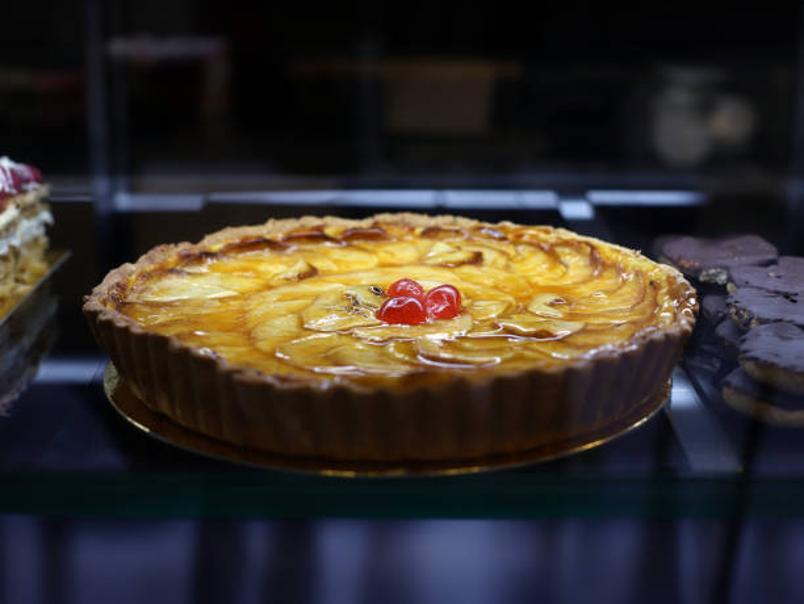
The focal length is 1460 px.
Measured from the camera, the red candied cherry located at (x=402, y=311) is 25.6 inches away.
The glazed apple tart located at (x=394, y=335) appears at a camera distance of 25.1 inches.
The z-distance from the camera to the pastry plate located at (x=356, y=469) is 22.2 inches.
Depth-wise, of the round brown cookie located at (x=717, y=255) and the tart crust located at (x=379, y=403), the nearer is the tart crust.
